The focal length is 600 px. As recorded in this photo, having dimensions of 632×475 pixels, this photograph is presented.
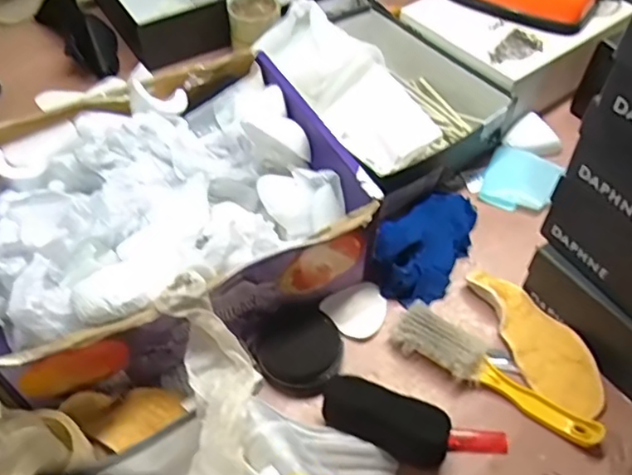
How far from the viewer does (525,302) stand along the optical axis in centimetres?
68.7

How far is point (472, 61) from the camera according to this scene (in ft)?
2.72

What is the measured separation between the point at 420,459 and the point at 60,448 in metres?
0.33

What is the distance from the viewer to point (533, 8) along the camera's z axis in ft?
2.82

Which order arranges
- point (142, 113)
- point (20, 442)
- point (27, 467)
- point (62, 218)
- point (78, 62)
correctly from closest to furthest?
point (20, 442) → point (27, 467) → point (62, 218) → point (142, 113) → point (78, 62)

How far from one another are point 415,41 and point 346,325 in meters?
0.45

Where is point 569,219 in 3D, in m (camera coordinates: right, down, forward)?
(0.257, -0.018, 0.608)

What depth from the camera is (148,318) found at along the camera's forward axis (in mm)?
538

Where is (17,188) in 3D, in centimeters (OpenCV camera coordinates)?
(-33.8, -5.5, 67.8)

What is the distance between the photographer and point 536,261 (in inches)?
26.12

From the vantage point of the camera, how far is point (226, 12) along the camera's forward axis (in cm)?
96.5

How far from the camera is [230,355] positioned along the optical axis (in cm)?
56.1

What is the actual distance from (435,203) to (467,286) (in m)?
0.11

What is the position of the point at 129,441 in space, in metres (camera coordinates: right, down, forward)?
(-0.183, 0.200, 0.589)

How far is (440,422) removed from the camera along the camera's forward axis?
57.6cm

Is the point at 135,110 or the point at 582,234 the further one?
the point at 135,110

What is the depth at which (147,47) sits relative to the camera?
939 mm

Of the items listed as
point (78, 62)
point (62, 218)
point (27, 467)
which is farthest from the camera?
point (78, 62)

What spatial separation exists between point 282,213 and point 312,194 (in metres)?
0.04

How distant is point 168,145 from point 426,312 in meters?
0.35

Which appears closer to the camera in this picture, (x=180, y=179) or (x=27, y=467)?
(x=27, y=467)

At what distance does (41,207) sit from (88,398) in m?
0.21
